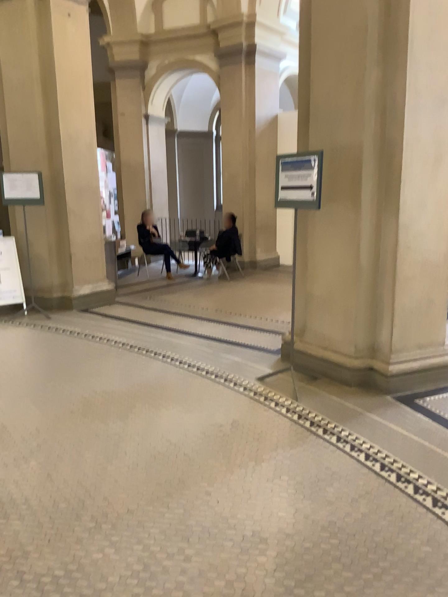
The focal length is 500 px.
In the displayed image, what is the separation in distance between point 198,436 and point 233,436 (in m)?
0.22

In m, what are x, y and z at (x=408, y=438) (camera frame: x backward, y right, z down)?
(-3.08, 1.14, 0.88)

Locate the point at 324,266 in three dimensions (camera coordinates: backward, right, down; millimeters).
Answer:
(-4180, 838, -260)

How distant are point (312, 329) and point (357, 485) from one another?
6.27ft

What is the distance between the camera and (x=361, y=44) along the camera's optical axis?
11.8 feet

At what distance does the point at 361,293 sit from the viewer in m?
3.93

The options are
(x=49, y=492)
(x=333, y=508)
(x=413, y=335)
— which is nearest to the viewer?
(x=333, y=508)

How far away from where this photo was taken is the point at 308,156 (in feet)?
11.8

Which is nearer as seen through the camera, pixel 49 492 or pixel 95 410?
pixel 49 492

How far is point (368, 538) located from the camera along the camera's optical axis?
87.4 inches

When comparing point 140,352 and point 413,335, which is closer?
point 413,335

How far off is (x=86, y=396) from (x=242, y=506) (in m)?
1.79

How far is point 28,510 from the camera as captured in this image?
2.45 m

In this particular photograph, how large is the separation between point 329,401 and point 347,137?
199cm

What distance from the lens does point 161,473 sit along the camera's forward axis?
275 centimetres

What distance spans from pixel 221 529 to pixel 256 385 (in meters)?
1.77

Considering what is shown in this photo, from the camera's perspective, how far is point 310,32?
3908 mm

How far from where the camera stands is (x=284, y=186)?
3564 millimetres

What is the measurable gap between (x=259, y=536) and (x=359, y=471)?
2.58 feet

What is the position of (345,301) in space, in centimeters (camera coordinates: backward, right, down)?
(-402, 98, 3)

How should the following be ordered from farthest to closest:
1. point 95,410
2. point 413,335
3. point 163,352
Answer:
point 163,352, point 413,335, point 95,410

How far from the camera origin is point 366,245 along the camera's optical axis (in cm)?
385
